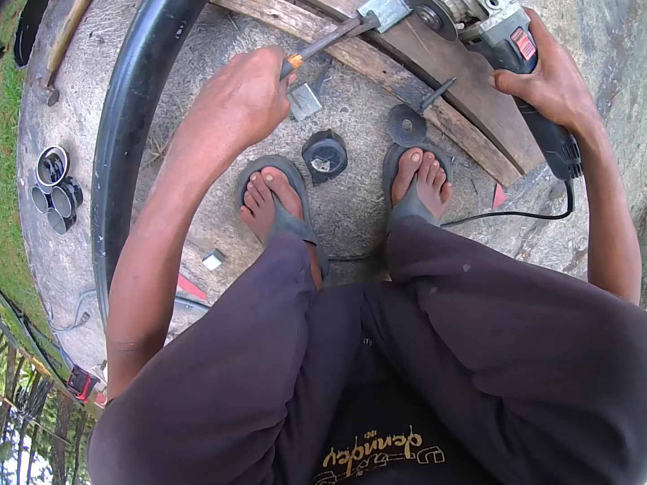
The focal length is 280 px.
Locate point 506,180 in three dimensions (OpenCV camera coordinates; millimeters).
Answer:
(265, -93, 334)

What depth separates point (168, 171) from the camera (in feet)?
0.58

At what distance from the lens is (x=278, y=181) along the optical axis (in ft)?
1.23

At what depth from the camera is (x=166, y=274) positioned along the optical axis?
0.21 metres

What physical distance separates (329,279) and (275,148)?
26.2cm

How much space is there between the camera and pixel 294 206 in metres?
0.39

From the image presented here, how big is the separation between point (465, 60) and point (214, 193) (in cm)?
40.1

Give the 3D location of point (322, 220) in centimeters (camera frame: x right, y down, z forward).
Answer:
(-0.2, -3.5, 44.9)

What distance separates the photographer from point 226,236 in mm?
464

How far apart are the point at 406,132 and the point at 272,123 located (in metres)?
0.20

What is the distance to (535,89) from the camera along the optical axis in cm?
15.6

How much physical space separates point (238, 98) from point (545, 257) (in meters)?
0.66

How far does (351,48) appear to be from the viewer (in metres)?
0.25

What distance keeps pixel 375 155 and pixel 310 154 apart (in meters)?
0.10

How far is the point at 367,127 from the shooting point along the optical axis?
355 mm

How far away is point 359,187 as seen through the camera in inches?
16.20

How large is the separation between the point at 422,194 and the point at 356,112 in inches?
5.80

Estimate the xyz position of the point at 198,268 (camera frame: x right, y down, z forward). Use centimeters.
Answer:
(-24.9, 4.9, 50.8)
